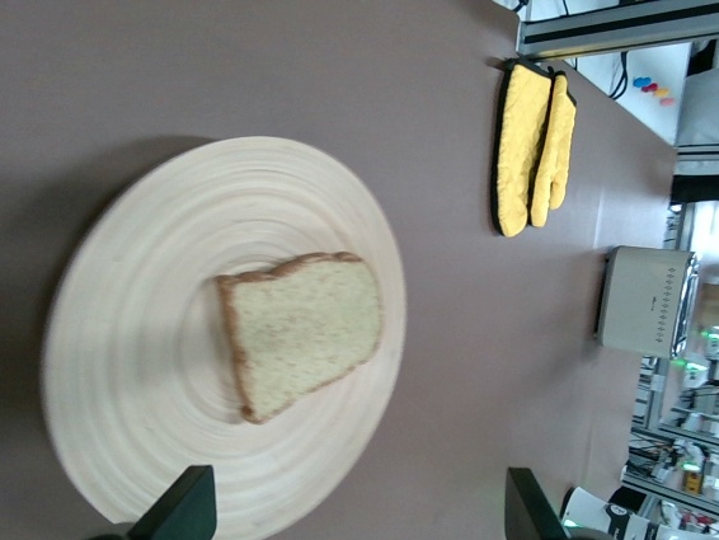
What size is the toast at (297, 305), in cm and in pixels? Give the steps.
Actual size ≈ 11.5 cm
Edge pixels: (286, 260), (319, 388)
Size in the image = √((319 − 286)² + (388 − 260)²) = 132 px
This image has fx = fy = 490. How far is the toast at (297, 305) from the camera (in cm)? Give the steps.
Depth = focal length × actual size ÷ size in the image = 490 × 11.5 ÷ 132 = 42.7 cm
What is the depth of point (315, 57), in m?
0.408
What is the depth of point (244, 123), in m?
0.370
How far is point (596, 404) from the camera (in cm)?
134.2
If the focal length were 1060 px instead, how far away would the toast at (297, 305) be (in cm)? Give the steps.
Depth = focal length × actual size ÷ size in the image = 1060 × 11.5 ÷ 132 = 92.3 cm
